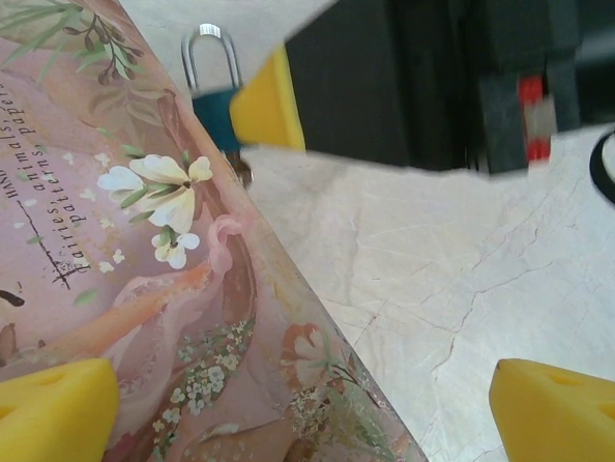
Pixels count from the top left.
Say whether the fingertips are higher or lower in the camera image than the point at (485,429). Higher.
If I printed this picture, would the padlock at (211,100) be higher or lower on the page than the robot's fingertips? Higher.
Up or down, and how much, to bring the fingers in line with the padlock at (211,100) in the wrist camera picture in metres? 0.048 meters up.
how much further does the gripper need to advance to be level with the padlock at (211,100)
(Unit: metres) 0.094 meters.
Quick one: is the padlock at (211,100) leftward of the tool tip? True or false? True.
